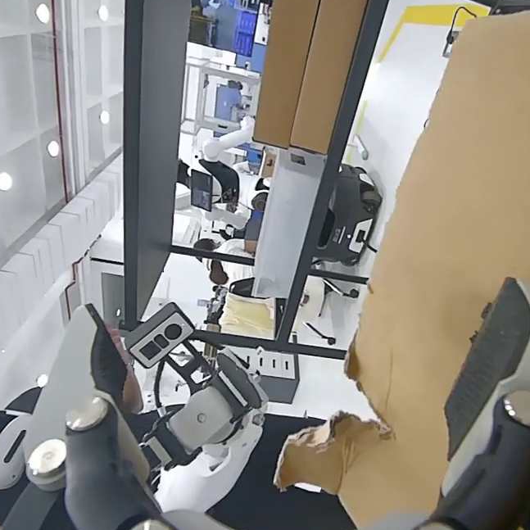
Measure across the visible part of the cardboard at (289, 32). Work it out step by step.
Physical span ~ 6.0 cm
Edge pixels: (270, 29), (310, 37)
Apparent span = sqrt((310 - 270)**2 + (37 - 29)**2) = 41 px
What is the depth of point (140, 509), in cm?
6.5
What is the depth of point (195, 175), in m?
2.027
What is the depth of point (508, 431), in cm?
7.0
